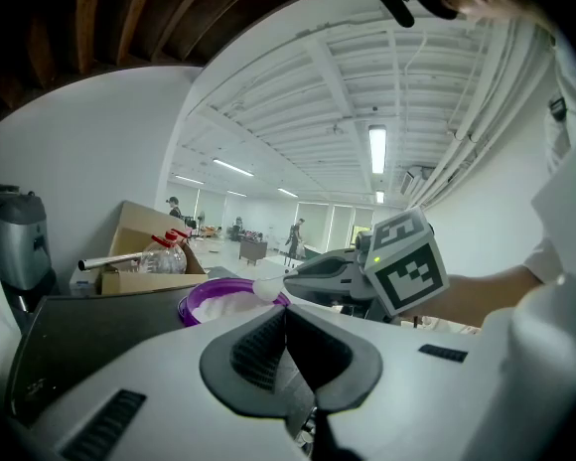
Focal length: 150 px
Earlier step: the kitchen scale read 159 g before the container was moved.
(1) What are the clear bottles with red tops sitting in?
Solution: An open cardboard box
(2) I want the depth gap: how far behind pixel (160, 180) is pixel (285, 223) in m? A rough figure will do. Number only.
Solution: 3.5
(3) How far away from the viewer does pixel (324, 159) sit in m? A rough figure will do. Number only.
Solution: 2.9
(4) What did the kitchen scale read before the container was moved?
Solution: The kitchen scale read 159 g.
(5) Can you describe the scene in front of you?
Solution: I'm in a large, bright room with white walls, an exposed white ceiling and long ceiling lights. Close by are my dark gripper jaws, a purple-rimmed container with something white inside, and another gripper-like device carrying a black-and-white marker cube, with a person's arm near it. To the left are an open cardboard box and a dark grey appliance, and people can be seen farther back in the room.
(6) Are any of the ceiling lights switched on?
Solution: Yes, several are on.
